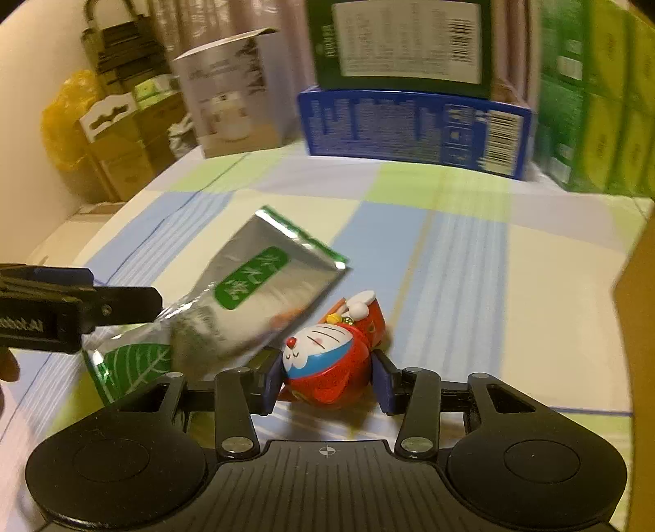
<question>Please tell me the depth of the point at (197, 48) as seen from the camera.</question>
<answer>Around 33.3 cm</answer>
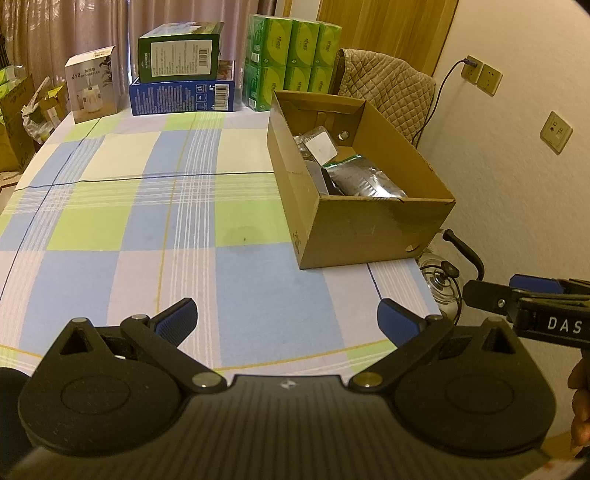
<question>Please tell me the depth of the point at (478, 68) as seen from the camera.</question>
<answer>Around 63.1 cm</answer>
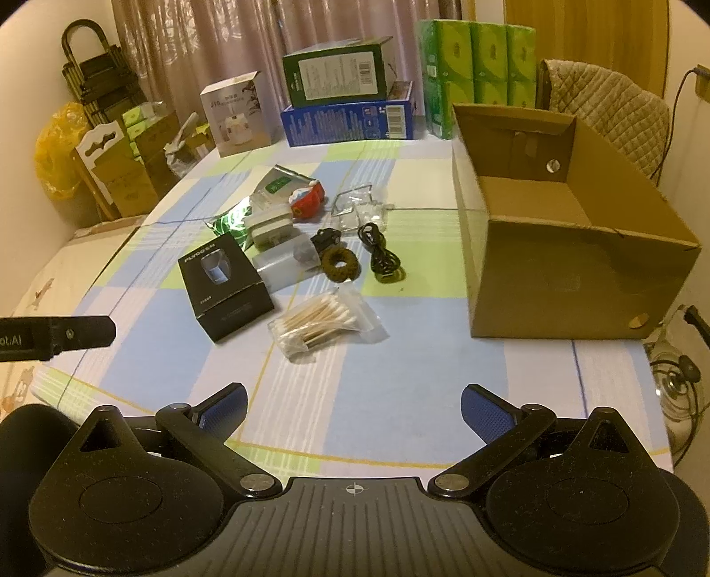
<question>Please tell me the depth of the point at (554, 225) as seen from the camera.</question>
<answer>Around 19.6 cm</answer>
